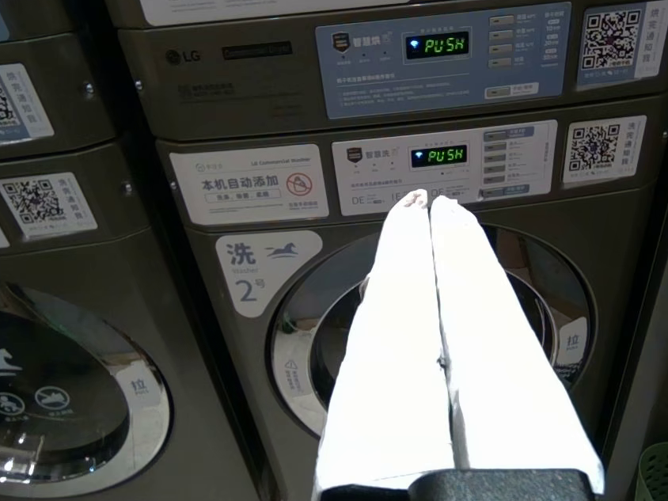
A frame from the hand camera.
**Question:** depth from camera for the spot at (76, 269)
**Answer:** 774 millimetres

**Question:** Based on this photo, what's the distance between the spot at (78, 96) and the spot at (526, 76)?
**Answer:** 530 millimetres

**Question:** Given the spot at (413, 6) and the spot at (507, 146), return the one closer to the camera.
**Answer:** the spot at (413, 6)

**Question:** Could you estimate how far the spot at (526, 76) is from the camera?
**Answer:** 583 millimetres

